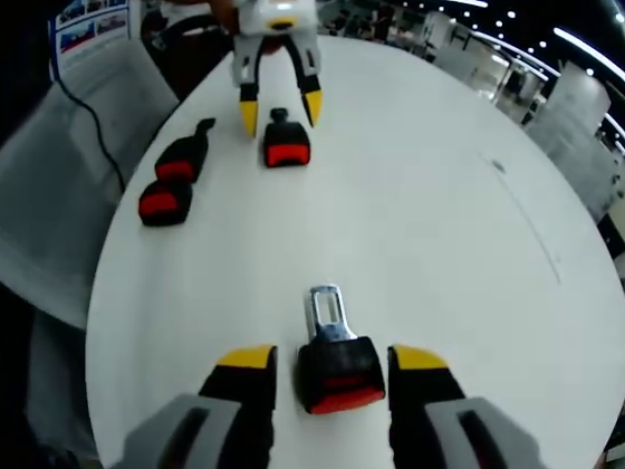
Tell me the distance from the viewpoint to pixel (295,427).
approximately 116 millimeters
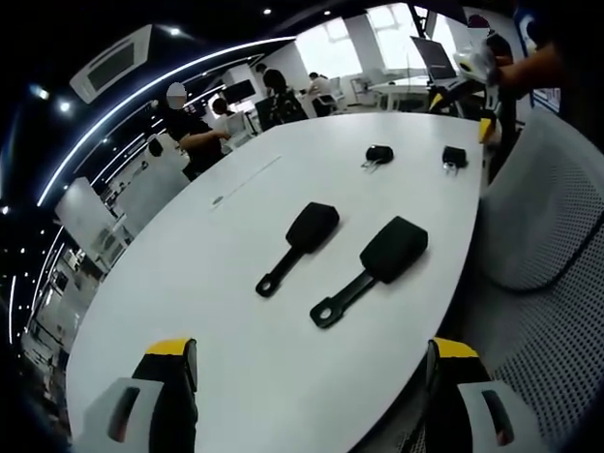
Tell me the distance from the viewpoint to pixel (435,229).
approximately 230 millimeters
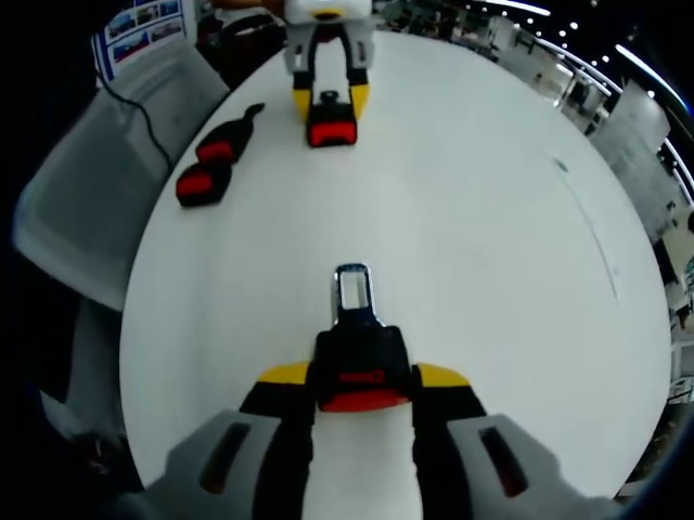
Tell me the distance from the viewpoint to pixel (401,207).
approximately 186 millimeters
